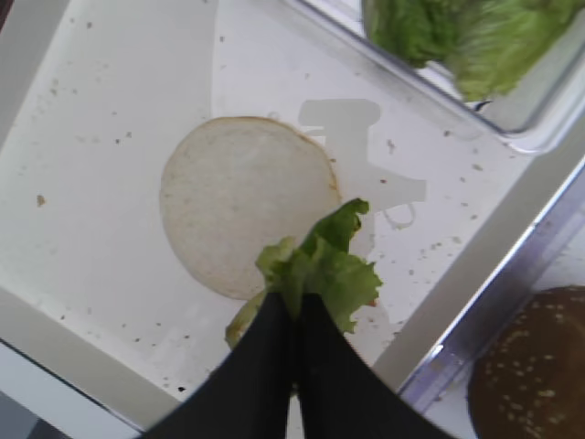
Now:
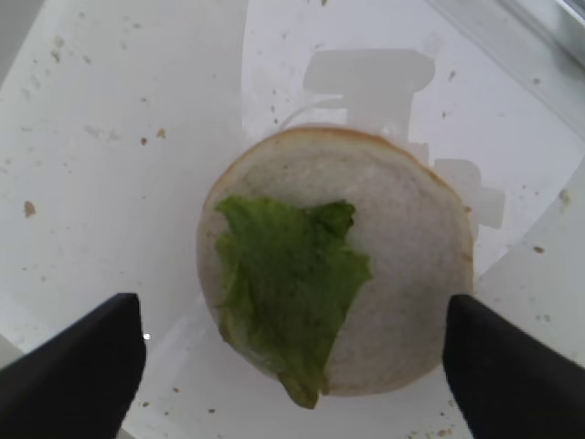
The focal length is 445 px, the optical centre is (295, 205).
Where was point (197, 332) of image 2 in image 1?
[167, 275]
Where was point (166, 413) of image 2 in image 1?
[150, 344]
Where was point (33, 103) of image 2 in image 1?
[39, 124]
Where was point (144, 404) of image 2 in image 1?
[133, 339]
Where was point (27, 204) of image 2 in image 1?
[39, 197]
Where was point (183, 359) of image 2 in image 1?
[158, 298]
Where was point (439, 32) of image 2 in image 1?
[295, 50]
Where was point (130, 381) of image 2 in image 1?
on the gripper
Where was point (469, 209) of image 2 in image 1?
[333, 160]
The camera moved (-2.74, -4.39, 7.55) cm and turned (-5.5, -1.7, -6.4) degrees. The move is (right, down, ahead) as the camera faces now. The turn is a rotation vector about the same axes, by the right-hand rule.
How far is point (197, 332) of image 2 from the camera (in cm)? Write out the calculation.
In image 1: (167, 275)
Lens distortion: small
Without the rotation = (167, 275) rotated by (5.5, 1.7, 6.4) degrees = (178, 218)
Shift in y = 218 - 332 = -114 px
Pixels from centre = 218 - 205 = 13 px
Depth = (focal length * move down - pixels from centre * move ahead) / shift = (445 * (-4.39) - 13 * 7.55) / (-114) = (-1953.55 - 98.15) / (-114) = -2051.7 / (-114) = 18.0 cm
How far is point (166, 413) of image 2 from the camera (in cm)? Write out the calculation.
In image 1: (150, 344)
Lens distortion: small
Without the rotation = (150, 344) rotated by (5.5, 1.7, 6.4) degrees = (156, 282)
Shift in y = 282 - 413 = -131 px
Pixels from centre = 282 - 205 = 77 px
Depth = (focal length * move down - pixels from centre * move ahead) / shift = (445 * (-4.39) - 77 * 7.55) / (-131) = (-1953.55 - 581.35) / (-131) = -2534.9 / (-131) = 19.4 cm
